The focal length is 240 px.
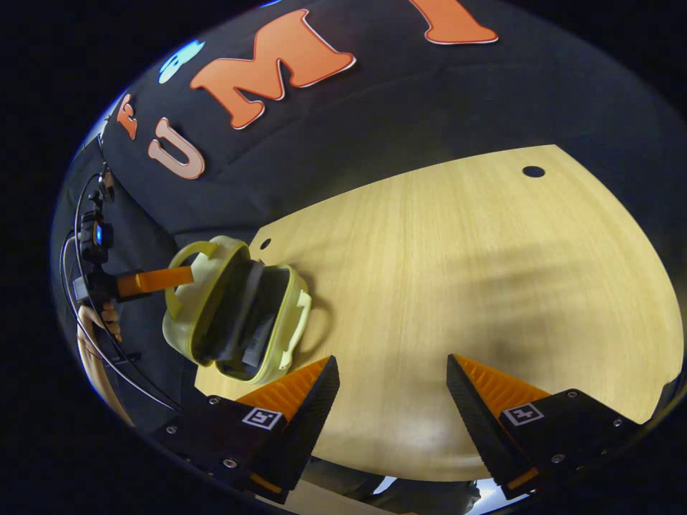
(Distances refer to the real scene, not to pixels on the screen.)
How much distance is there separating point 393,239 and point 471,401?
1.333 ft

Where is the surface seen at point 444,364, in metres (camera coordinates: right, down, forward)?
(0.128, 0.161, 0.253)

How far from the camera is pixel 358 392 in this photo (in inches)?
11.50

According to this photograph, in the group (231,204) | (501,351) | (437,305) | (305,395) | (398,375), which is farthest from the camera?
(231,204)

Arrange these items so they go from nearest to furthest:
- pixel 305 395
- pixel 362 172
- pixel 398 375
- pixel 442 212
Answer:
1. pixel 305 395
2. pixel 398 375
3. pixel 442 212
4. pixel 362 172

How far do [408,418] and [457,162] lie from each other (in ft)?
2.168

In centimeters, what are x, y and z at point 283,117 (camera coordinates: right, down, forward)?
(-16.8, -39.1, 46.4)

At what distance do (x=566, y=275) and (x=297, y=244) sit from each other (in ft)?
2.144

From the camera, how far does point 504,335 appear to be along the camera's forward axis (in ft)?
0.747

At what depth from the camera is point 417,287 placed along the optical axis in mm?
358

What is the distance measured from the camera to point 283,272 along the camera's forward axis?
0.492m

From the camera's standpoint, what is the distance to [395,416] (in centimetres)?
23.7

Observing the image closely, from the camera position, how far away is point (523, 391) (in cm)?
6.9

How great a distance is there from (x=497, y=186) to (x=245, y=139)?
0.661 metres

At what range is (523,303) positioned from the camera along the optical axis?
0.775 feet

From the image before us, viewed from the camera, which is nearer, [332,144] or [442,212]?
[442,212]

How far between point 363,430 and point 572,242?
46.4 centimetres

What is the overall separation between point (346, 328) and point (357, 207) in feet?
1.266

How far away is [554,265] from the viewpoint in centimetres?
23.3

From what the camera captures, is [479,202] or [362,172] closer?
[479,202]

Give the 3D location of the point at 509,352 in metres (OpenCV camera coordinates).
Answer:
(0.201, 0.137, 0.208)

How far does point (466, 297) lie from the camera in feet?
0.976

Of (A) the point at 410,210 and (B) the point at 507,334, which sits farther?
(A) the point at 410,210
